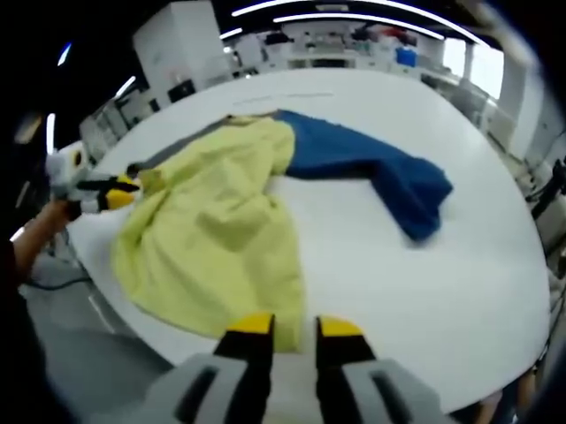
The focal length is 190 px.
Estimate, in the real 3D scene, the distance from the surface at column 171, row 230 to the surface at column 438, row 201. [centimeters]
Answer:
30.2 cm.
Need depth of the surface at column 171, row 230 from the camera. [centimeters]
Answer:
19.4 cm.
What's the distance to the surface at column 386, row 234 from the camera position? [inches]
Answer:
5.9 in.
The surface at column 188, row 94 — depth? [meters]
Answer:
1.790 m.
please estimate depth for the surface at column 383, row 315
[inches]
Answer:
4.5 in.
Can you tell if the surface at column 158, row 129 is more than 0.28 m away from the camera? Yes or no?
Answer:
Yes.
